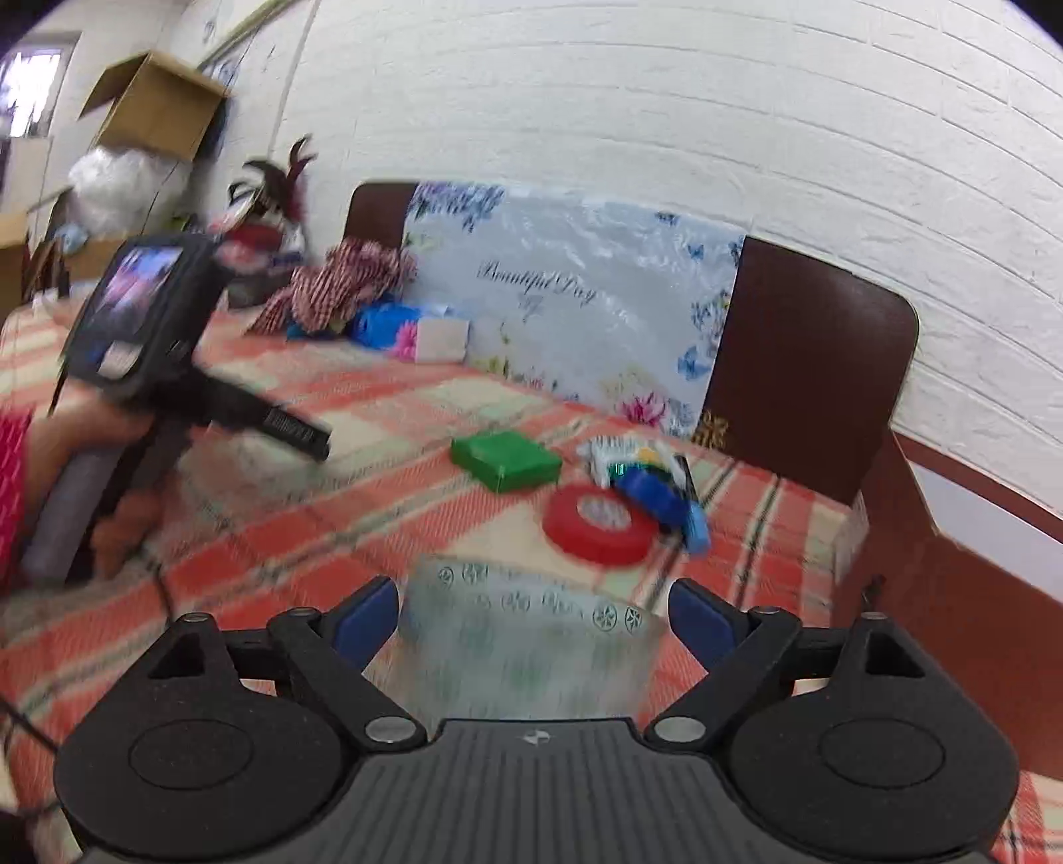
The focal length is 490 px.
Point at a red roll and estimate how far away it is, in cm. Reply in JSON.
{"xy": [592, 523], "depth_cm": 29.7}
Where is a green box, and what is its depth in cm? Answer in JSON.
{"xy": [503, 460], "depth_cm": 34.0}
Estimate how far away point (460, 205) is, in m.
0.602
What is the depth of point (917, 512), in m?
0.182
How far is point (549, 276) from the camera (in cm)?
56.7
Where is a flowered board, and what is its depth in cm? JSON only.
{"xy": [603, 304], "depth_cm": 54.4}
